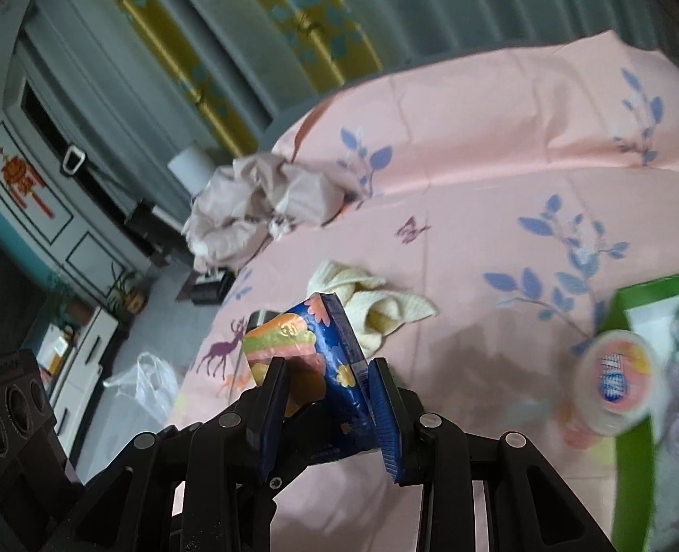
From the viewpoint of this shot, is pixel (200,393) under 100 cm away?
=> yep
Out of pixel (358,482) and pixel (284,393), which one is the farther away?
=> pixel (358,482)
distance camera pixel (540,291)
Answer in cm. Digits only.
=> 26.4
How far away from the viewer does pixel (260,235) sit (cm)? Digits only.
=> 57.0
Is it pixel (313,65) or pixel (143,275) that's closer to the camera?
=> pixel (313,65)
